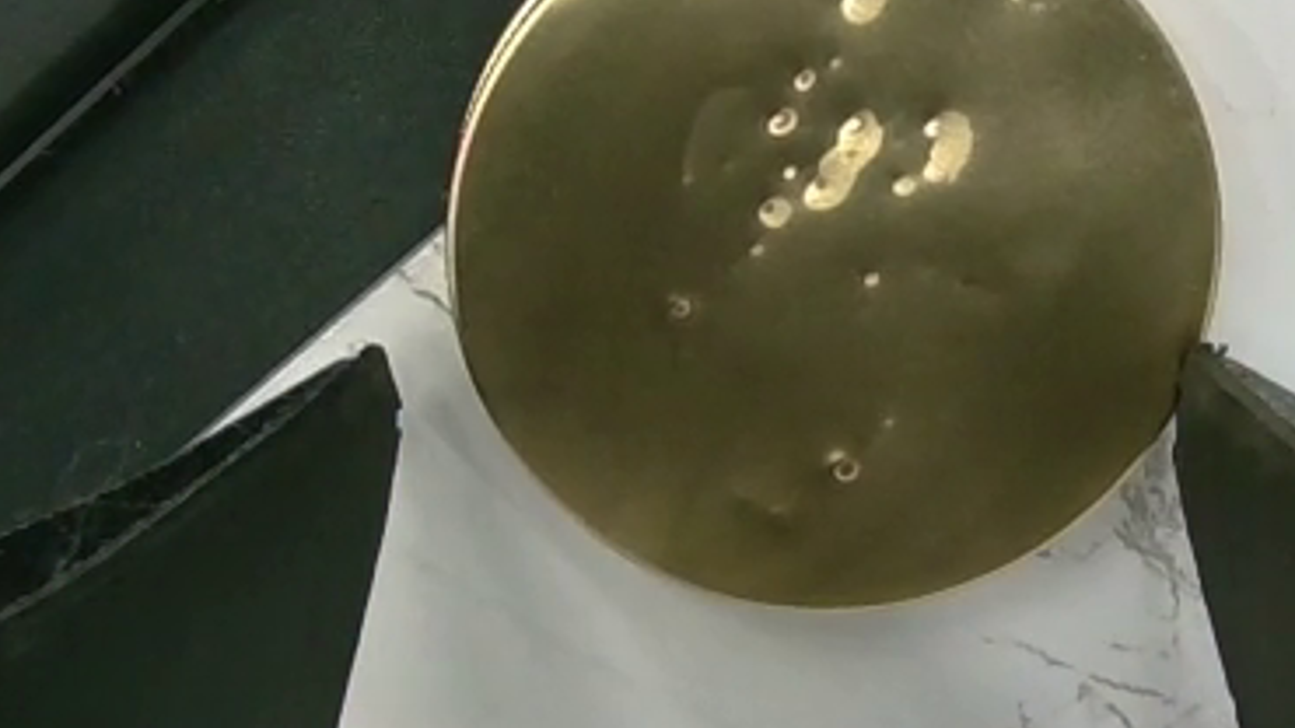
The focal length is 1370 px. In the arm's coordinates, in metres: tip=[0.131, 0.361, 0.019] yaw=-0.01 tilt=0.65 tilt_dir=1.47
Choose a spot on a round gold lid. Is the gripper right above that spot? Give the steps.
Round gold lid: at (834, 204)
Where the gripper would land: (783, 402)
Error right in the picture ≈ 0.006 m
Error up in the picture ≈ 0.022 m
Picture right, in the arm's axes = (cos(yaw), sin(yaw)) = (cos(-0.01), sin(-0.01)) = (1.000, -0.010)
Picture up, in the arm's axes = (-sin(yaw), cos(yaw)) = (0.010, 1.000)
Move = error right × picture right + error up × picture up = 0.006 × (1.000, -0.010) + 0.022 × (0.010, 1.000) = (0.006, 0.022) m
Target = tip + move = (0.131, 0.361) + (0.006, 0.022) = (0.137, 0.383) m
Distance to move = √(0.006² + 0.022²) = 0.023 m
Lined up (within 0.02 m)? 0.023 ≥ 0.02, so no
